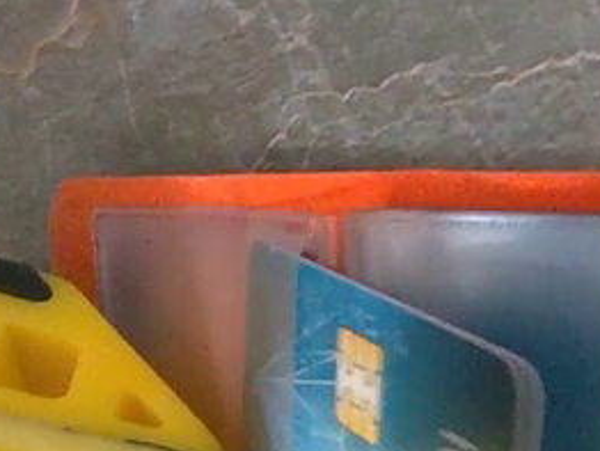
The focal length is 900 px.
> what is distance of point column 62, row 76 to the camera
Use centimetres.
Seen from the camera, point column 62, row 76 lies at a depth of 15.6 cm.
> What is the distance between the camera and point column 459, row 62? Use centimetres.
Point column 459, row 62 is at a depth of 10.2 cm.
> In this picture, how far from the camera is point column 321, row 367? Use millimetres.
The estimated depth of point column 321, row 367 from the camera is 104 mm.
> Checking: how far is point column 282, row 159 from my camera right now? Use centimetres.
The range from the camera to point column 282, row 159 is 12.2 cm.
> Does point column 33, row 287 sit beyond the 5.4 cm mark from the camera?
yep
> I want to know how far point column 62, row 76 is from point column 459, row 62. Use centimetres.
The distance of point column 62, row 76 from point column 459, row 62 is about 7.8 cm.
